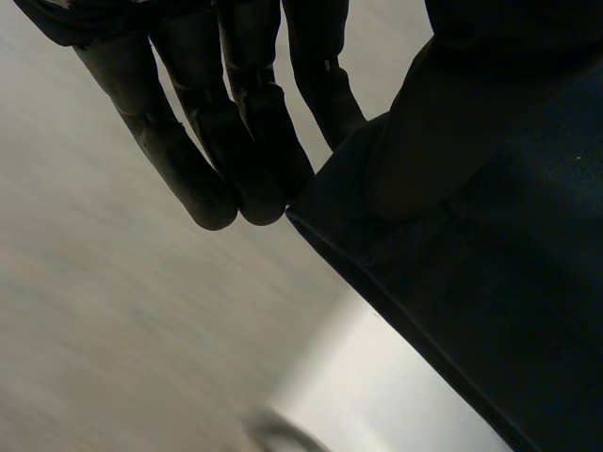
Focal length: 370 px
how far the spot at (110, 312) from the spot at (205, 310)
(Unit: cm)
It comes to 12.8 centimetres.

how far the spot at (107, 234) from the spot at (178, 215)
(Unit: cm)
It comes to 9.5 centimetres.

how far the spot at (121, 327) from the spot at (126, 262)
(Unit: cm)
It comes to 9.1 centimetres.

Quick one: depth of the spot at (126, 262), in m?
Roughly 0.506 metres from the viewpoint.

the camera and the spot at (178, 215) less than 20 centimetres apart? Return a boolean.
false

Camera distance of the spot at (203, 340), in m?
The spot at (203, 340) sits about 0.551 metres away.

